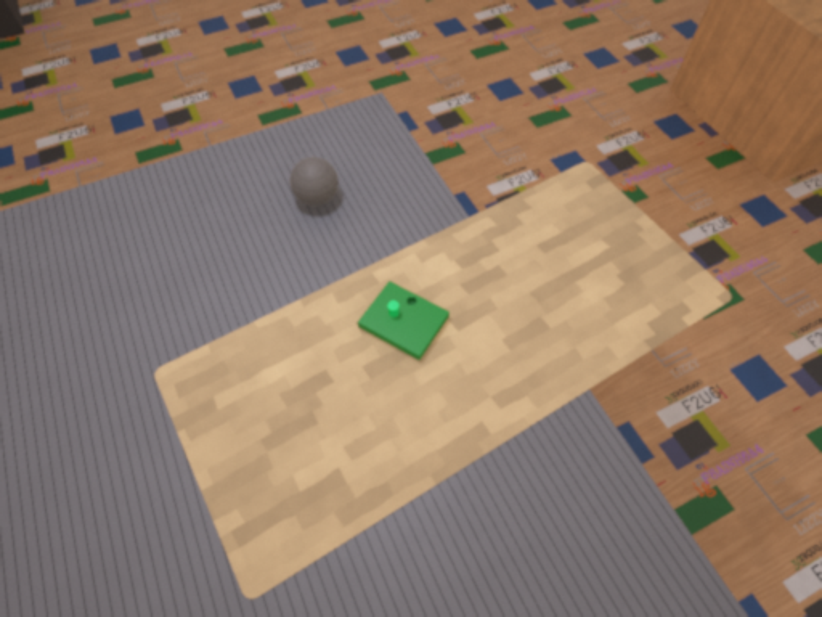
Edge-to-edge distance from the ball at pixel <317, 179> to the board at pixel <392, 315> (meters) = 0.154
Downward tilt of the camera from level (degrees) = 58
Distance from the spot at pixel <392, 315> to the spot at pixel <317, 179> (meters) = 0.218
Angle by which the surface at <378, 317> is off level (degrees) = 0
